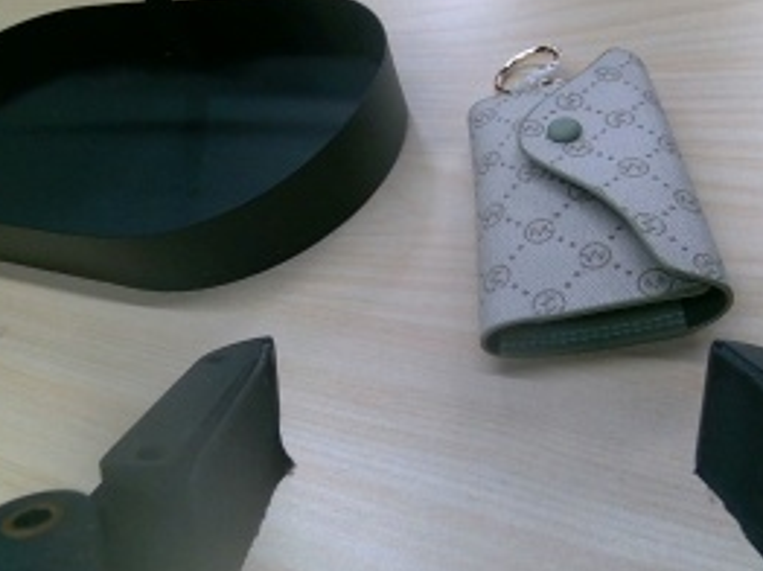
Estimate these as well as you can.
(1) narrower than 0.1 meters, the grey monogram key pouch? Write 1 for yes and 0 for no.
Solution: 1
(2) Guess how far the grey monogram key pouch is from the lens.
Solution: 0.17 meters.
